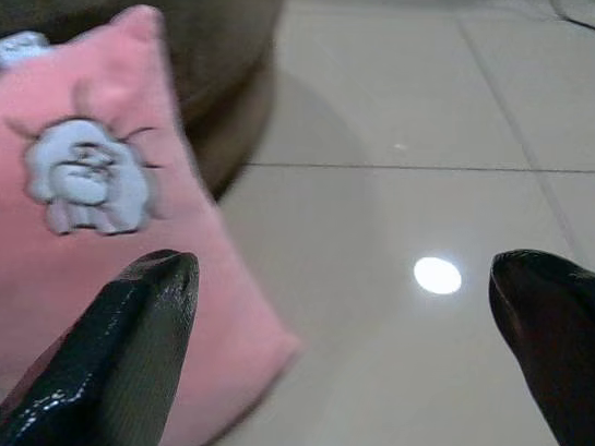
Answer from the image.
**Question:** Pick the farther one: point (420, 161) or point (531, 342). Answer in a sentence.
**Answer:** Ranking point (420, 161) and point (531, 342) by depth, the farther comes out as point (420, 161).

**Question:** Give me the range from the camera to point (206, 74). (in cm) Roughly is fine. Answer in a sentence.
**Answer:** Point (206, 74) is at a depth of 50 centimetres.

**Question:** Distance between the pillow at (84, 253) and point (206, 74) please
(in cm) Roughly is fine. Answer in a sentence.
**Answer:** The pillow at (84, 253) and point (206, 74) sit about 28 centimetres from each other.

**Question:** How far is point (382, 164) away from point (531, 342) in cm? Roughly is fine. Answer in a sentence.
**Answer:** The 3D distance between point (382, 164) and point (531, 342) comes to 70 centimetres.

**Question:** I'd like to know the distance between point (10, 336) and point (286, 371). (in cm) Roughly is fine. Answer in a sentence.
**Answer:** The actual distance between point (10, 336) and point (286, 371) is close to 30 centimetres.

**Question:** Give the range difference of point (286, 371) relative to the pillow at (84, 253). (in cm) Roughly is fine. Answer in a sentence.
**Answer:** Subtracting the depth of the pillow at (84, 253) from that of point (286, 371) gives 22 centimetres.

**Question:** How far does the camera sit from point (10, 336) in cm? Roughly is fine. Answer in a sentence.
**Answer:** The distance from the camera to point (10, 336) is 30 centimetres.

